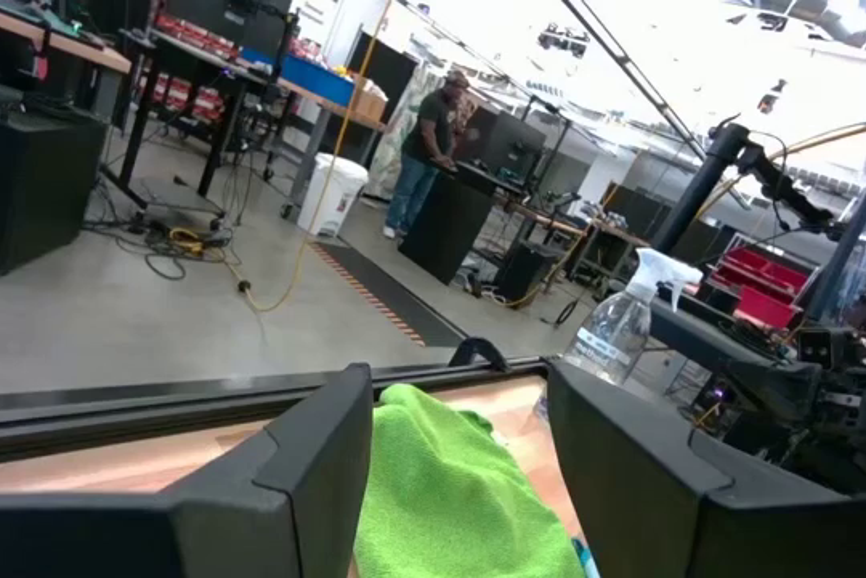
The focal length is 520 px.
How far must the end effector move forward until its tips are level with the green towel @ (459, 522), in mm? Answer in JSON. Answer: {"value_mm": 216}
